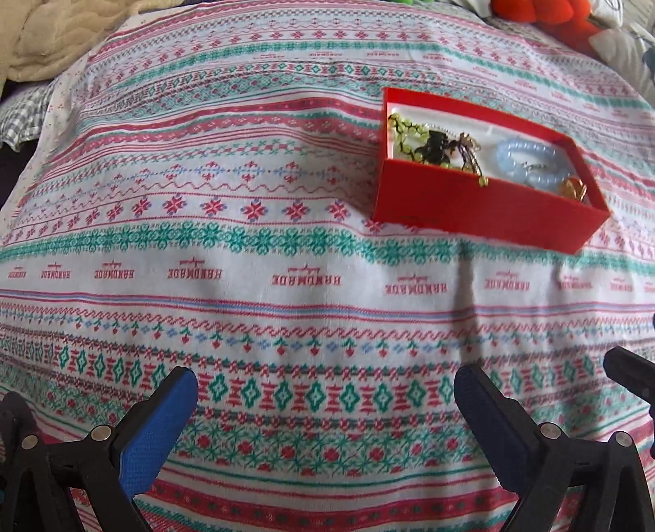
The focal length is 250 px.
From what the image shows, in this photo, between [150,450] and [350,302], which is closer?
[150,450]

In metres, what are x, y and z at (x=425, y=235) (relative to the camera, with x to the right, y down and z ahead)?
(0.068, -0.028, 0.200)

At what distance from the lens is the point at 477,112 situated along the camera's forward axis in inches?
7.91

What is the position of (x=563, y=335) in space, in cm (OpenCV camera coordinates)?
(17.4, 4.4, 16.8)

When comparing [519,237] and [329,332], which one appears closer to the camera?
[329,332]

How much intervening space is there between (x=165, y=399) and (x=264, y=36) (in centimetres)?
44.6

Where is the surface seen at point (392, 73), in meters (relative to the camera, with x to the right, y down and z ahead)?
(0.071, -0.220, 0.269)

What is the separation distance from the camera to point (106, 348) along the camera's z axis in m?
0.162

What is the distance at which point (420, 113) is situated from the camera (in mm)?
208

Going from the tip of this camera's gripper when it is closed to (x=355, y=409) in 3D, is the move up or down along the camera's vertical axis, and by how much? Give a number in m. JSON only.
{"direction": "down", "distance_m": 0.036}

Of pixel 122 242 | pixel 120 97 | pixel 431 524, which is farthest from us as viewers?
pixel 120 97

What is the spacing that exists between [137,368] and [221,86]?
285 millimetres

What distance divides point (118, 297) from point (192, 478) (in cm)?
13.2

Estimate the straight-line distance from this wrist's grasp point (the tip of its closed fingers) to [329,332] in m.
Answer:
0.038

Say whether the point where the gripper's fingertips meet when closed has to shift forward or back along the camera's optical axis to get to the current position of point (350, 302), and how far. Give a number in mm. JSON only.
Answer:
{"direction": "forward", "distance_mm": 47}

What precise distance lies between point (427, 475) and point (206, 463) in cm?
12.1

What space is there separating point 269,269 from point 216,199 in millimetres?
68

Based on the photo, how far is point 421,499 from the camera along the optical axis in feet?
0.400

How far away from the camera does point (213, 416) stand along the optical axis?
5.81 inches

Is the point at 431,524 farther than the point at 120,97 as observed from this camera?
No

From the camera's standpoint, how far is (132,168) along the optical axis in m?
0.210

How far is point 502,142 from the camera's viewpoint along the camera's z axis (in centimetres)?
19.7

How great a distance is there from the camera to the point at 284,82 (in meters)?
0.255

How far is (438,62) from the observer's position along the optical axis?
0.974 feet

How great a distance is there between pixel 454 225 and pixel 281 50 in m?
0.328

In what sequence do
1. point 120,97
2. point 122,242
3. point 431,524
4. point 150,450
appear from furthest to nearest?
point 120,97 → point 122,242 → point 431,524 → point 150,450

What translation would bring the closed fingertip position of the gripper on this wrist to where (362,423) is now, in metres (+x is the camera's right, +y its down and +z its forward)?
(0.019, 0.043, 0.013)
